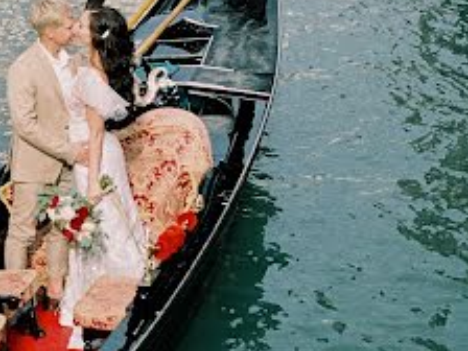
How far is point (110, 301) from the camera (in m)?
5.980
